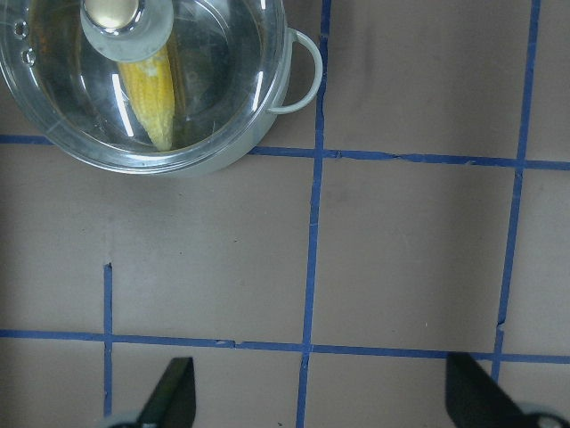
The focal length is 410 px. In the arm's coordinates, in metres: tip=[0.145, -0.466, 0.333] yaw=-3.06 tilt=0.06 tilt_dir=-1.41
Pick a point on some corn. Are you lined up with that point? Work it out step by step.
Corn: pixel (152, 94)
Spot straight below the gripper: (299, 247)
Error right in the image ≈ -0.138 m
Error up in the image ≈ 0.164 m
Image right, in the arm's axes = (cos(yaw), sin(yaw)) = (cos(-3.06), sin(-3.06)) = (-0.997, -0.082)
Image up, in the arm's axes = (-sin(yaw), cos(yaw)) = (0.082, -0.997)
Move = error right × image right + error up × image up = -0.138 × (-0.997, -0.082) + 0.164 × (0.082, -0.997) = (0.151, -0.152) m
Target = tip + move = (0.145, -0.466) + (0.151, -0.152) = (0.296, -0.618) m
Length of the move = √(0.151² + (-0.152)²) = 0.214 m
Lined up (within 0.02 m)? 0.214 ≥ 0.02, so no
